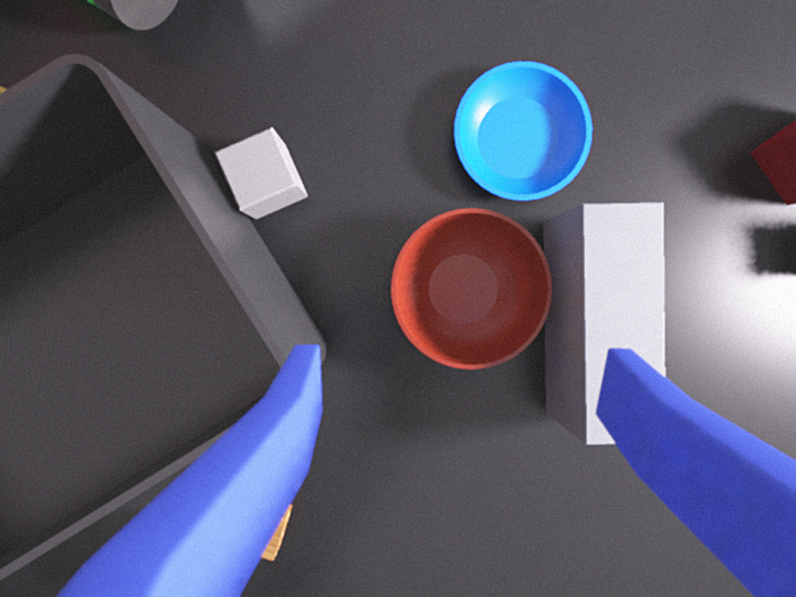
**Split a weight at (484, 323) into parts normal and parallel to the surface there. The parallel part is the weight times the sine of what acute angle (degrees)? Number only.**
31

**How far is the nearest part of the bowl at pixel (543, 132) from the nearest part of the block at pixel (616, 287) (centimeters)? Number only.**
1.3

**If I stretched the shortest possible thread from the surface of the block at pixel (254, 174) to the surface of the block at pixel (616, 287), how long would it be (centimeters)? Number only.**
14.2

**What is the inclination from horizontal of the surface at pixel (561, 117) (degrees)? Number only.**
36

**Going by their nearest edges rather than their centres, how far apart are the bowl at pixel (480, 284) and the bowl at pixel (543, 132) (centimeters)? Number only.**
1.6

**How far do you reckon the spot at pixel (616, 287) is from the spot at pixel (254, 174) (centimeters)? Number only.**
19.2

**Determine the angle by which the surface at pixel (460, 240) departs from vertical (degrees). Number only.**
52

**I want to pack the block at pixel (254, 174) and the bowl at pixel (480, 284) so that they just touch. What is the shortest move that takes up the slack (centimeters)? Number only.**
6.5

